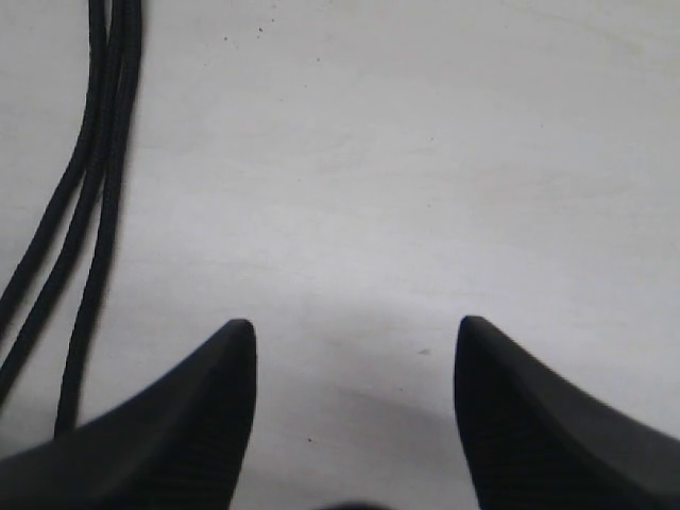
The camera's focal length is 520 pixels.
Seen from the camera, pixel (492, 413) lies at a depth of 9.5 cm.
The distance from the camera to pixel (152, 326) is 21.7 cm.
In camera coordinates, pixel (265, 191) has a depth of 22.5 cm.
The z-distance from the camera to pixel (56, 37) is 24.3 cm.
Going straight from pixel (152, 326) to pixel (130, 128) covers 8.8 cm.
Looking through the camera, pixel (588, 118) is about 22.5 cm away.
